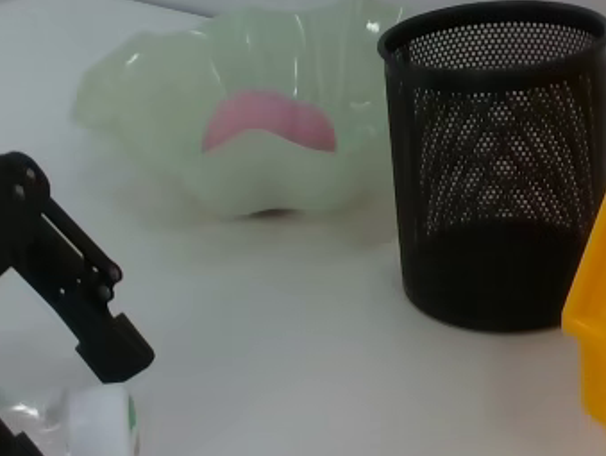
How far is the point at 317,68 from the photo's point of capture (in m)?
0.624

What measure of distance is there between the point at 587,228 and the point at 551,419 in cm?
7.4

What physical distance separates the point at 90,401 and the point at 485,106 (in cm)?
16.1

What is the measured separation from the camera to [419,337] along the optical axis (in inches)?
16.19

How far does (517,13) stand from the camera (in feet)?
1.391

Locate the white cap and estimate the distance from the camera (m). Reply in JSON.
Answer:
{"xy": [104, 433], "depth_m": 0.316}

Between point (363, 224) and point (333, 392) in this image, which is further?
point (363, 224)

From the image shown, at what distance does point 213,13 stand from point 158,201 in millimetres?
335

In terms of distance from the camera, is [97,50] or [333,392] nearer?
[333,392]

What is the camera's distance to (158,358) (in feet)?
1.362

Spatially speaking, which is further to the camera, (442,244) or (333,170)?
(333,170)

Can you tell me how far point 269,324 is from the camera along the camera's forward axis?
43.0cm

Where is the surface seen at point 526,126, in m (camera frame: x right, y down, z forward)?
(0.076, -0.035, 0.369)

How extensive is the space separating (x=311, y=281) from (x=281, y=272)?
0.016 m

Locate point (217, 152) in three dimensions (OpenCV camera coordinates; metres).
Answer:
(-0.037, -0.032, 0.466)

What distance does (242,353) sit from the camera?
0.413 metres

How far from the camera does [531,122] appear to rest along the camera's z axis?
0.369m

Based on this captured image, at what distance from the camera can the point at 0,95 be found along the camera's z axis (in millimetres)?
724
